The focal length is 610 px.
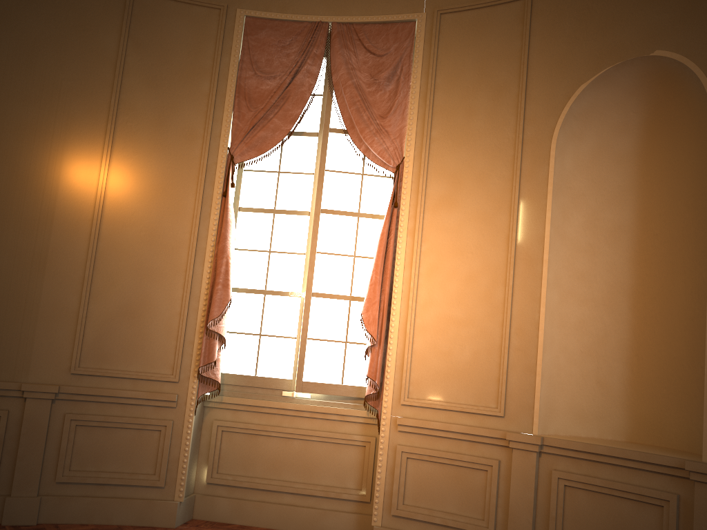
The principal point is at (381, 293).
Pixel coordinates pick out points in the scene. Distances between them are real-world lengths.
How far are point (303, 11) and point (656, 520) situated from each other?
412cm

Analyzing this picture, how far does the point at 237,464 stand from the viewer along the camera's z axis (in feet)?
14.6

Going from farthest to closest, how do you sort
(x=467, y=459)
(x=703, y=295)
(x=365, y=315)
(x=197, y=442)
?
1. (x=197, y=442)
2. (x=365, y=315)
3. (x=467, y=459)
4. (x=703, y=295)

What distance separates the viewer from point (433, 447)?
3.95 m

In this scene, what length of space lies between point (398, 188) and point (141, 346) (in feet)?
6.88

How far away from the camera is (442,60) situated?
433cm

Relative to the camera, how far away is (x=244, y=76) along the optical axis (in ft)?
14.9

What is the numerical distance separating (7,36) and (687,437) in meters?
4.96

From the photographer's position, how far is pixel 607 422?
149 inches

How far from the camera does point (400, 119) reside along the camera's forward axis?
439 centimetres

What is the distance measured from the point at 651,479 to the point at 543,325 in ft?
3.37

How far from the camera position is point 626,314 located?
12.6 feet

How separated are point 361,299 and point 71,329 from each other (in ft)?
6.51

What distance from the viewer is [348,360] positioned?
4397 mm

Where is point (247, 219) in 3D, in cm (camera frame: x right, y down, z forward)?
(-102, -56, 467)

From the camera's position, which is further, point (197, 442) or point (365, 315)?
point (197, 442)

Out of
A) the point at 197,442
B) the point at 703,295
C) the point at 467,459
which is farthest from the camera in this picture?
the point at 197,442

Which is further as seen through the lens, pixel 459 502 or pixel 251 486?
pixel 251 486

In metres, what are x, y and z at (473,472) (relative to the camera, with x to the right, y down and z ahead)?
(0.57, 1.12, 3.82)

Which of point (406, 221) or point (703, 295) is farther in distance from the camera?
point (406, 221)

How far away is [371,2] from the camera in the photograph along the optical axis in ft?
14.9

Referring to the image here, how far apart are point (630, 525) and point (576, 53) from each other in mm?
2810

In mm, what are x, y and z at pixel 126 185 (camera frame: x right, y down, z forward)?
(-1800, -757, 4321)
